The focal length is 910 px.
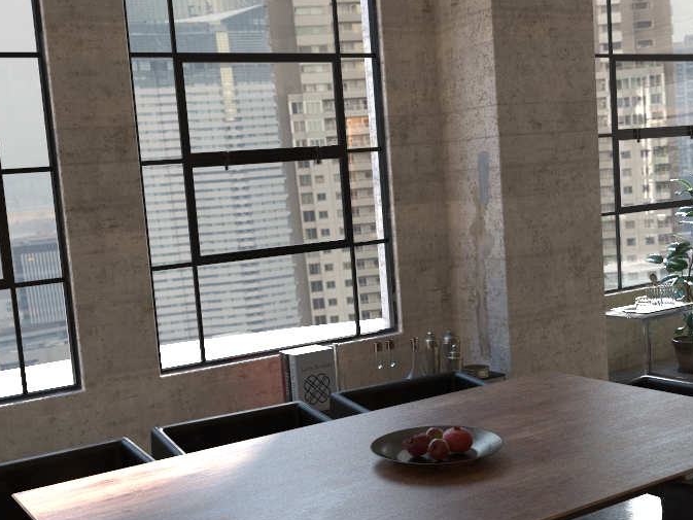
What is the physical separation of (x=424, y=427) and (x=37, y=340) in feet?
8.93

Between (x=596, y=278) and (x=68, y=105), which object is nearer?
(x=68, y=105)

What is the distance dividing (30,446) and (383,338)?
2.43 metres

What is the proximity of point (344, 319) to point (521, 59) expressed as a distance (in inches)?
81.2

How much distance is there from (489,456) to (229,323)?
9.74 ft

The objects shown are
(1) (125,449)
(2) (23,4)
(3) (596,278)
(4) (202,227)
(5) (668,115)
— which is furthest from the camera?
(5) (668,115)

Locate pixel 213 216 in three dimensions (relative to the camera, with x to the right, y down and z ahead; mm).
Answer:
(-819, -266, 5606)

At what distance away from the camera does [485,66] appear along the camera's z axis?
6.02m

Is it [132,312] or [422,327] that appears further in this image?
[422,327]

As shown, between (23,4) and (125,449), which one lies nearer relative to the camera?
(125,449)

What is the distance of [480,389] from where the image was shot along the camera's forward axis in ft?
12.9

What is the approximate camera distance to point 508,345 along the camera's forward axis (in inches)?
241

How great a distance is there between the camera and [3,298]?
494cm

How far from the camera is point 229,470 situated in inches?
119

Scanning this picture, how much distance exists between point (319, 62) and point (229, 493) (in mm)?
3787

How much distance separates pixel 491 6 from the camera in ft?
19.4

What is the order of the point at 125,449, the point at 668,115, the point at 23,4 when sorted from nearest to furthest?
the point at 125,449
the point at 23,4
the point at 668,115

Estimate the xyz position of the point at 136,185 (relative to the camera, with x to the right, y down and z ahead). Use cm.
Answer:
(-122, -43, 526)

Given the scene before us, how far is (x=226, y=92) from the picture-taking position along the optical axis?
563cm

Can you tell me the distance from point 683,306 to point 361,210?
2.61 m

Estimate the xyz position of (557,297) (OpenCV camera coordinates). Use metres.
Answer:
(1.44, 0.26, 6.31)

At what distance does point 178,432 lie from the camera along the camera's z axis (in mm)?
3749

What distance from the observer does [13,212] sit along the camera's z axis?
4956 mm
